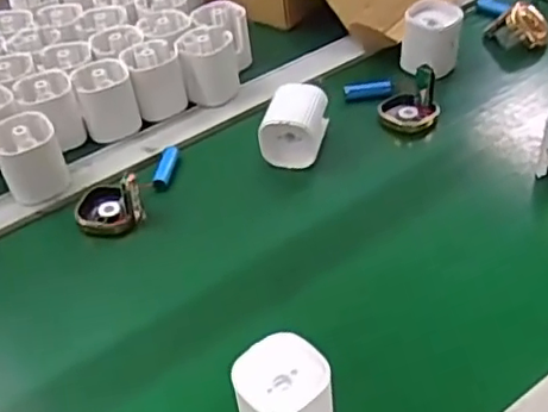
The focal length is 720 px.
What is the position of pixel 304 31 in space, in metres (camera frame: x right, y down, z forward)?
(0.038, -0.215, 0.889)

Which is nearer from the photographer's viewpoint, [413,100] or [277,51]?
[413,100]

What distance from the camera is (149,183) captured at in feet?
2.24

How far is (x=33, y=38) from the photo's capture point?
0.81m

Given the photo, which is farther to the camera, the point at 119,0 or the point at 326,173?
the point at 119,0

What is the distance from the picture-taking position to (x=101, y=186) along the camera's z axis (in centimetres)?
68.3

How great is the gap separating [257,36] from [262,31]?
0.036ft

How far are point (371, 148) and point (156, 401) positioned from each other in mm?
325

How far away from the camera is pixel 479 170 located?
2.198 ft

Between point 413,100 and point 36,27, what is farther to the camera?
point 36,27

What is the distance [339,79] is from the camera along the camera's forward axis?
814 millimetres

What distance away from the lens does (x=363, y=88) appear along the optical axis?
2.481 ft

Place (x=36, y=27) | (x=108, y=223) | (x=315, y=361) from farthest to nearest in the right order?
1. (x=36, y=27)
2. (x=108, y=223)
3. (x=315, y=361)

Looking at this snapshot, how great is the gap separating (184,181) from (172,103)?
0.376ft

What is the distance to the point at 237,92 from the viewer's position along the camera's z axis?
2.593ft

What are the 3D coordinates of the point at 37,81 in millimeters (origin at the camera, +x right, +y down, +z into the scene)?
(-236, -124, 727)

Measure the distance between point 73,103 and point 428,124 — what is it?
0.36 m

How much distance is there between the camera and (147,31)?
0.79m

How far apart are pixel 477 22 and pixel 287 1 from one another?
0.23 metres

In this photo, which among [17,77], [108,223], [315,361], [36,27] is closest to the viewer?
[315,361]

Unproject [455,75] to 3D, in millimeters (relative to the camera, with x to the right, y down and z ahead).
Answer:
(202, -145, 799)

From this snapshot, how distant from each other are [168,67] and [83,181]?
14.5 centimetres

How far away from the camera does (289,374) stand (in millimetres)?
453
